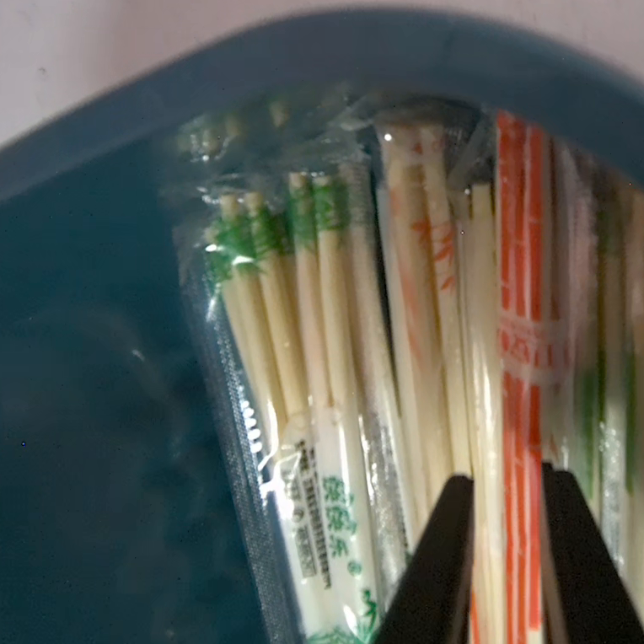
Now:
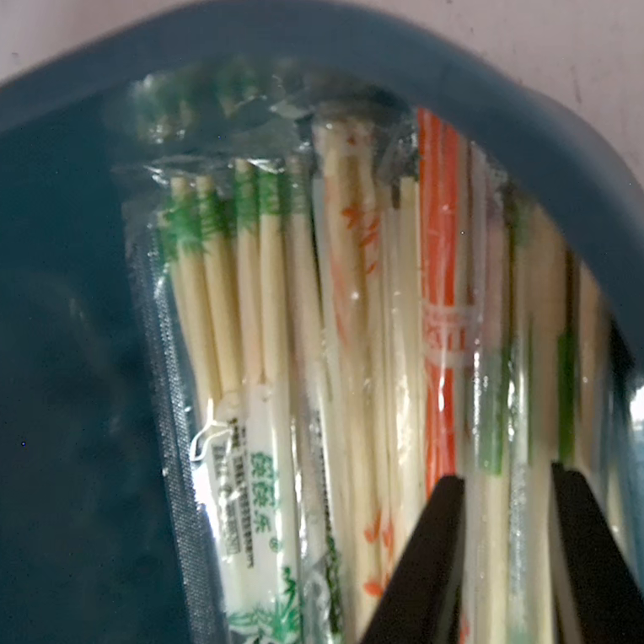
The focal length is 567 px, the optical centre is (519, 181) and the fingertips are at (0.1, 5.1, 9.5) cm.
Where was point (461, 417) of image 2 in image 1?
[548, 436]
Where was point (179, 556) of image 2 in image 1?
[255, 582]
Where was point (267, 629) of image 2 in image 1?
out of view
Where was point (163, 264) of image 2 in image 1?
[215, 285]
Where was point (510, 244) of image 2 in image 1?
[602, 253]
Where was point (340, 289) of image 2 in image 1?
[411, 306]
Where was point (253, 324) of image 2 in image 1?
[316, 344]
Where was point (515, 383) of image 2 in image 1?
[610, 399]
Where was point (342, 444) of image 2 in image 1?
[417, 463]
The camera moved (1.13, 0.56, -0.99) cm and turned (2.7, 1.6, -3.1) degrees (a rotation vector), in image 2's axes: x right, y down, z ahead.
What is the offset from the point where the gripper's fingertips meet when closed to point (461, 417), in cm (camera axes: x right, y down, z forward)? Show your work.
Match in image 1: (548, 436)
Lens distortion: small
Without the rotation = (548, 436) rotated by (-2.7, -1.6, 3.1) degrees = (518, 469)
Parallax in x = 518 − 461 = 57 px
Pixels from centre = 518 − 519 = -1 px
Depth = (focal length × move right − pixels from centre × move ahead) / parallax = (567 × 1.13 − (-1) × (-0.99)) / 57 = (640.71 − 0.99) / 57 = 639.72 / 57 = 11.2 cm
Right of the camera ≈ -1.1 cm
Down from the camera ≈ 4.4 cm
From the fingertips = (right, down, depth) − fingertips = (-1.1, 4.4, 11.2) − (0.1, 5.1, 9.5) = (-1.2, -0.7, 1.7) cm
If I closed now, would that point be between the fingertips? no
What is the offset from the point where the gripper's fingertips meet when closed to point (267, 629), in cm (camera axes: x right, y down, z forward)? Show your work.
Match in image 1: out of view, so can't triangulate
Estimated depth ≈ 14.1 cm
Right of the camera ≈ -6.3 cm
Down from the camera ≈ 10.4 cm
From the fingertips = (right, down, depth) − fingertips = (-6.3, 10.4, 14.1) − (0.1, 5.1, 9.5) = (-6.4, 5.3, 4.6) cm
If I closed now, would that point be between the fingertips? no
